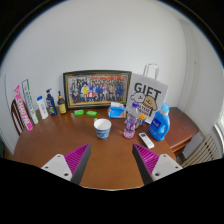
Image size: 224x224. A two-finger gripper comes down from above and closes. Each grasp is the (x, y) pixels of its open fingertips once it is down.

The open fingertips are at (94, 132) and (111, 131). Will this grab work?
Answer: Yes

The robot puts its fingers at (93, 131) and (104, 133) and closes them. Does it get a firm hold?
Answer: No

